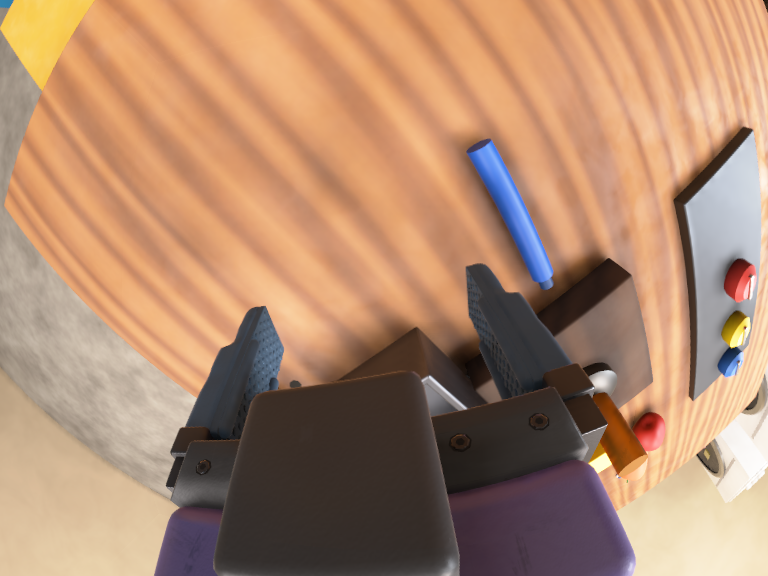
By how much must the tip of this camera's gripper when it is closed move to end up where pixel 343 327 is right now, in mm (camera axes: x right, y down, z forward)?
(-20, 16, 66)

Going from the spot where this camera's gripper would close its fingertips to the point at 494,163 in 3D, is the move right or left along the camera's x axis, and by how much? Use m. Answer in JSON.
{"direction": "right", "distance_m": 0.066}

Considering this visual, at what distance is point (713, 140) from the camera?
163 mm

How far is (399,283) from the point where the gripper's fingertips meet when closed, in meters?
0.06

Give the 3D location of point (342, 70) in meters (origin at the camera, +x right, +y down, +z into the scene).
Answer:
(-0.022, -0.113, 0.147)

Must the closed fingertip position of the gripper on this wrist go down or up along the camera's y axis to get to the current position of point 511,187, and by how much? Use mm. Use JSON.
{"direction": "up", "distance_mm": 66}

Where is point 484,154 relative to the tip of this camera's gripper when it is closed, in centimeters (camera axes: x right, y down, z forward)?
(6.0, -8.0, 0.1)

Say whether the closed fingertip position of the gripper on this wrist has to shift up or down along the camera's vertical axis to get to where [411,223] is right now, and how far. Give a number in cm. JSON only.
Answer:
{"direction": "up", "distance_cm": 4.8}

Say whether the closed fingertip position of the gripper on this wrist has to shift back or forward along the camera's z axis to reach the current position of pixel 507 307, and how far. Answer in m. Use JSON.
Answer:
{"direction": "back", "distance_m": 0.043}

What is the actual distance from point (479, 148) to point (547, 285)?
4.05 inches

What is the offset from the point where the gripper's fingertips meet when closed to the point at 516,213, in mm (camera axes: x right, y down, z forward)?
(82, -53, 18)

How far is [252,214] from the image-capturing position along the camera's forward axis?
0.596 feet

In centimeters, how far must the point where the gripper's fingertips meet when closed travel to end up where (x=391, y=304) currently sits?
6.1

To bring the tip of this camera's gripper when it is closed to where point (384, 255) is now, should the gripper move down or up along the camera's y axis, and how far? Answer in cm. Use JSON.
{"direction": "up", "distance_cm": 3.0}

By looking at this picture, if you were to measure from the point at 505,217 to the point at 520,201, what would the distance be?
0.01m

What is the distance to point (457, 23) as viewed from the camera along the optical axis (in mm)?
136

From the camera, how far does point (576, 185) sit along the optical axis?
0.18 m

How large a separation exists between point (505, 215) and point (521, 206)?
0.43 inches

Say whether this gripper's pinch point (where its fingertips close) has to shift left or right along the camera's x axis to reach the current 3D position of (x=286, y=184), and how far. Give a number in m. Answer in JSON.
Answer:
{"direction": "left", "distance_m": 0.047}

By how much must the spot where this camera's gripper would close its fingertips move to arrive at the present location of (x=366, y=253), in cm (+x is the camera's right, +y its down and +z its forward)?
(-0.3, -3.1, 4.1)
